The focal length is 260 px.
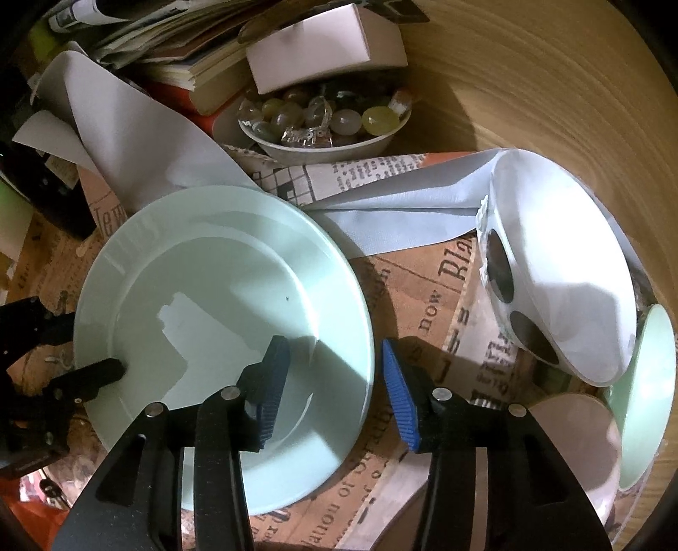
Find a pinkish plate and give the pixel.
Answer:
(572,445)

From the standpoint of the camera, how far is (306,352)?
11.4 centimetres

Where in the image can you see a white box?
[326,47]

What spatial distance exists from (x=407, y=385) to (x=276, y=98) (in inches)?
5.56

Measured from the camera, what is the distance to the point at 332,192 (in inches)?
4.51

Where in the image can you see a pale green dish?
[649,394]

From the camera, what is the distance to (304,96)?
0.102m

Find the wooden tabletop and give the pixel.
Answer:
(529, 84)

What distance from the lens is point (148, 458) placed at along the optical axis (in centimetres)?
4.4

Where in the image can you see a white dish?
(564, 262)

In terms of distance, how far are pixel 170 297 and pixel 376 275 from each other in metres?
0.107

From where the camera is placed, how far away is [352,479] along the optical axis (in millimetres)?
90

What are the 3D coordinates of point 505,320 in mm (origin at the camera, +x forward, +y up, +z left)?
(102, -18, -81)

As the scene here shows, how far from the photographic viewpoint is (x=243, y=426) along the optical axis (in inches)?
2.56

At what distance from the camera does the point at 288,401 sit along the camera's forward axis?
4.23 inches

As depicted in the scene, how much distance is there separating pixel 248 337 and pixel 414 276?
0.271ft

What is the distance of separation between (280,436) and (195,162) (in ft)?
0.476

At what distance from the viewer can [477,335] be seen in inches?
4.35

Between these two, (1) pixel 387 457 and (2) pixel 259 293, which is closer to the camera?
(1) pixel 387 457

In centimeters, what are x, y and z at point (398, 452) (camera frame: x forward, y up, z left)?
(9.4, -7.5, -2.9)

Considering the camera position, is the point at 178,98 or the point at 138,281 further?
the point at 138,281
